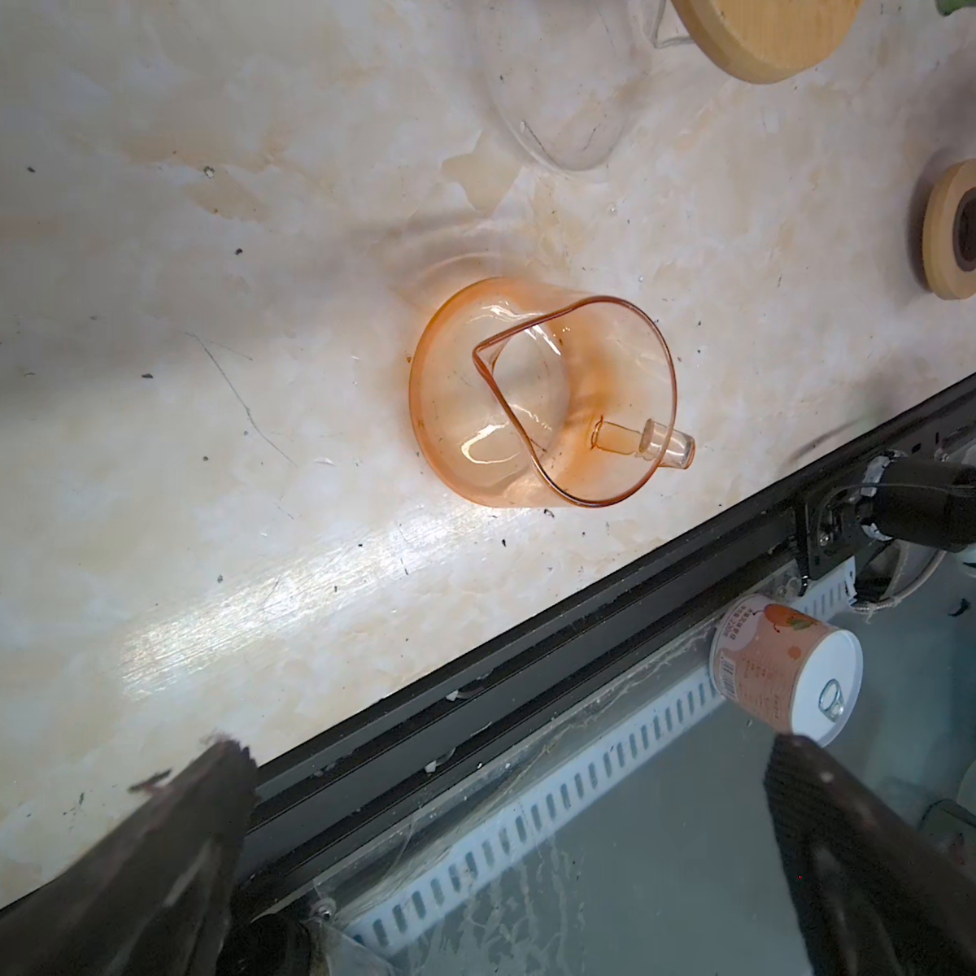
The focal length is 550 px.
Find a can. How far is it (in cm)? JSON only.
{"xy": [787, 665], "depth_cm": 33.9}
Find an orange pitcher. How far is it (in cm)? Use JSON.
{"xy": [543, 374], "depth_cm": 29.3}
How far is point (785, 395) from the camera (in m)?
0.396
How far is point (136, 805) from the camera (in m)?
0.225
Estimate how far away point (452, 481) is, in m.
0.264
